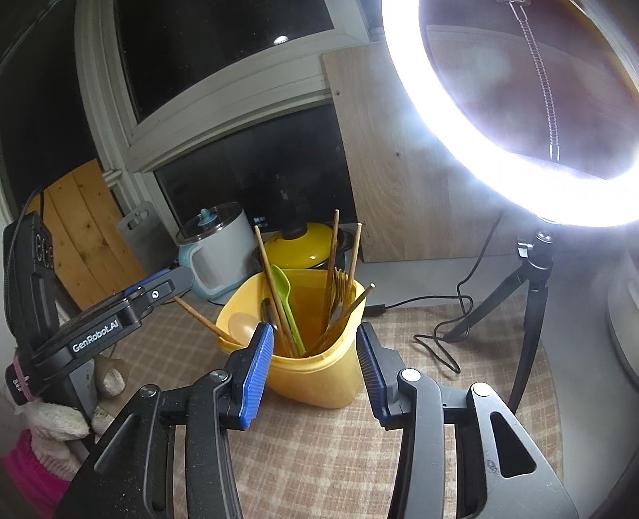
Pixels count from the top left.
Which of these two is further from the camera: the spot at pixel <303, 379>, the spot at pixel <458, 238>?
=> spot at pixel <458, 238>
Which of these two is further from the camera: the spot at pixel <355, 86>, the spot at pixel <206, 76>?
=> spot at pixel <206, 76>
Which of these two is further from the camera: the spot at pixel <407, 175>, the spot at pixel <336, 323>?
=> spot at pixel <407, 175>
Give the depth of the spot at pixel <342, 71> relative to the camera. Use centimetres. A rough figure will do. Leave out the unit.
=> 31
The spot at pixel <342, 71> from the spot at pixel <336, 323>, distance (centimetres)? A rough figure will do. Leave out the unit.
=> 39
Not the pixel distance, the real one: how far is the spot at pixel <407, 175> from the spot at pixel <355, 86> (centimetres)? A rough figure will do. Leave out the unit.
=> 18
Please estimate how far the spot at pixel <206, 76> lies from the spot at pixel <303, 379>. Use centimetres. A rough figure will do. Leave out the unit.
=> 60
